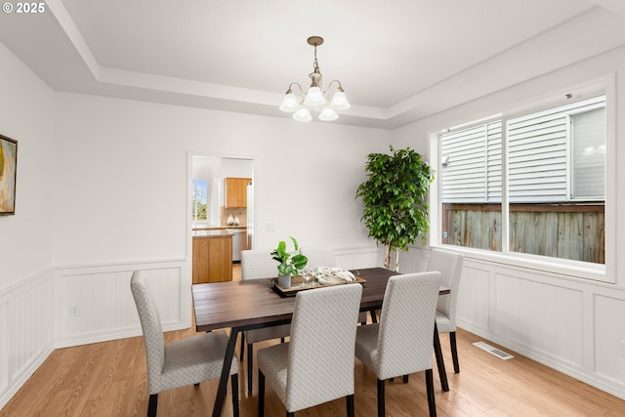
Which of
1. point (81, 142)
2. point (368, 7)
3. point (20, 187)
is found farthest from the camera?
point (81, 142)

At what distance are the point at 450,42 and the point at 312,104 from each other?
128 centimetres

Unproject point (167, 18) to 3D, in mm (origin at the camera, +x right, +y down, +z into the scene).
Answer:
(-996, -1308, 2203)

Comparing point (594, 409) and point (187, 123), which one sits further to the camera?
point (187, 123)

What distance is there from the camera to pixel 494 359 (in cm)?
284

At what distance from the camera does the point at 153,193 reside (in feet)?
11.5

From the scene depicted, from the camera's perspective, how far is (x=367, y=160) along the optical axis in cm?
462

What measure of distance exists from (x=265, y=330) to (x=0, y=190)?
82.4 inches

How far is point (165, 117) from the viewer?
3527 millimetres

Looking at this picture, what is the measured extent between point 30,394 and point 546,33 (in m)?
4.63

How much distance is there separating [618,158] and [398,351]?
2.11 m

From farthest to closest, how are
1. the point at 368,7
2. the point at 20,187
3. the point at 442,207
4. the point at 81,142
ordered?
the point at 442,207, the point at 81,142, the point at 20,187, the point at 368,7

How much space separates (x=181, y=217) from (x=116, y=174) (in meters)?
0.77

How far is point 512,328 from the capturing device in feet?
9.91

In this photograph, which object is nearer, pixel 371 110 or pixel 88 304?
pixel 88 304

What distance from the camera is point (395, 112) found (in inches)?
157

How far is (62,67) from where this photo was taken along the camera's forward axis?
260 centimetres

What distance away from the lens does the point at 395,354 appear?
1.94 m

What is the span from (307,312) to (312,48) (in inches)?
83.1

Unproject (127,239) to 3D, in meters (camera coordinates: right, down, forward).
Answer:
(-1.96, 0.33, 3.40)

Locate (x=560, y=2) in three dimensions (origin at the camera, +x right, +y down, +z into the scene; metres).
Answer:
(1.57, -1.31, 2.04)

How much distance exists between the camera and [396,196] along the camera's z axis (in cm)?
382
